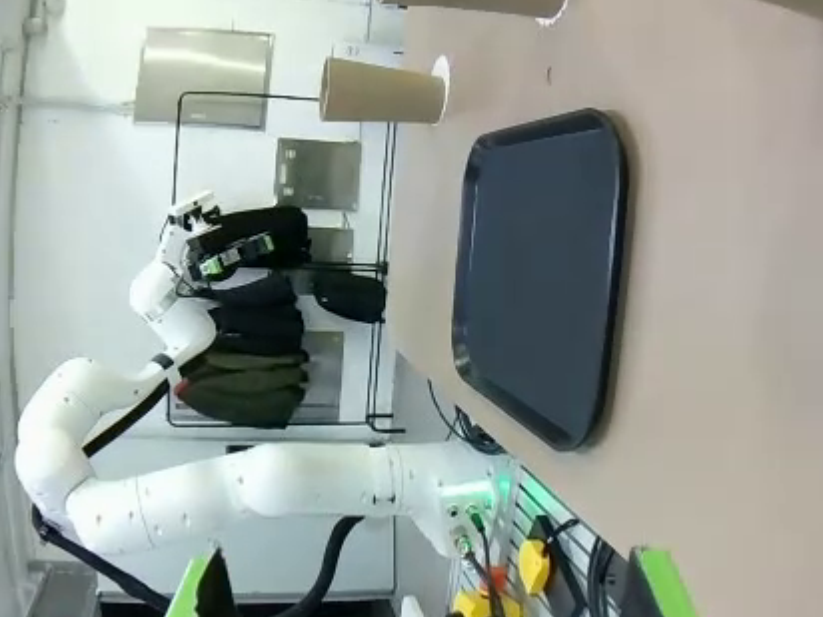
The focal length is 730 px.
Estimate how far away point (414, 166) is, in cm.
105.4
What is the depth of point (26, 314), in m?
4.122
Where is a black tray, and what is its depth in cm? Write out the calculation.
Pixel: (548, 182)
Endpoints: (525, 425), (552, 119)
Size in pixels = sqrt((552 - 525)^2 + (425 - 119)^2) = 307 px
True size: about 26.8 cm
Distance = focal length * true size / size in pixels = 730 * 26.8 / 307 = 63.7 cm
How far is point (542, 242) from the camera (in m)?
0.626
